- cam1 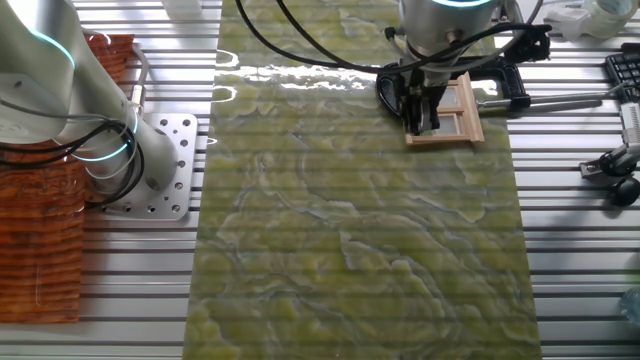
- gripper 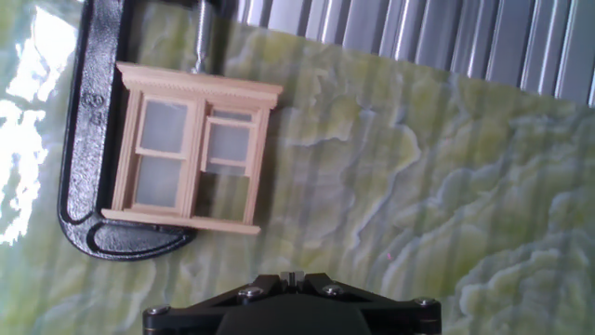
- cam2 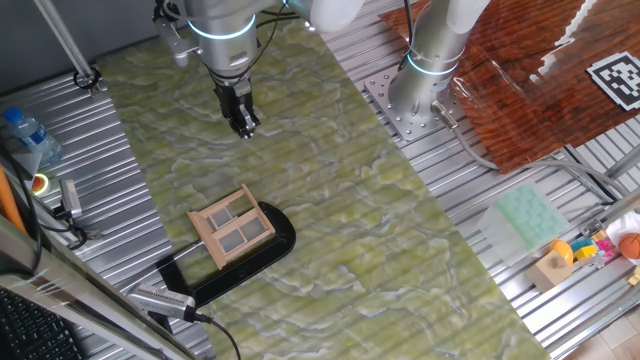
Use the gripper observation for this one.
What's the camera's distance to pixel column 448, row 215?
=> 44.0 cm
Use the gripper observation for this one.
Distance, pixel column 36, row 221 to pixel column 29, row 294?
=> 7.2 cm
